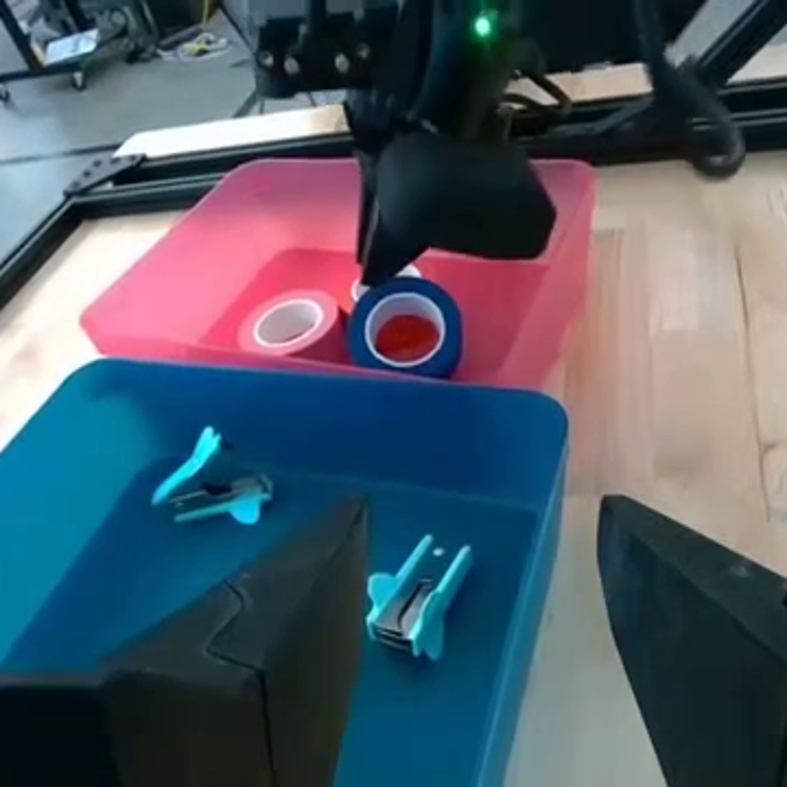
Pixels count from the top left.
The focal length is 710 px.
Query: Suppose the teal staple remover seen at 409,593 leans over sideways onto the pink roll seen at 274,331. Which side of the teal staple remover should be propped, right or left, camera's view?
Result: left
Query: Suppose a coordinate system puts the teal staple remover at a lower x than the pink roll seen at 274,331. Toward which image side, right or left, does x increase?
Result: left
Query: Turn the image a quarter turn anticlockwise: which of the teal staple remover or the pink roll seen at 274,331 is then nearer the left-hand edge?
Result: the pink roll
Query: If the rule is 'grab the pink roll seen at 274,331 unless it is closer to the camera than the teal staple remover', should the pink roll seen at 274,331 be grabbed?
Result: yes
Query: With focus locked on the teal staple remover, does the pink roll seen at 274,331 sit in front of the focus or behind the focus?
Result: behind the focus
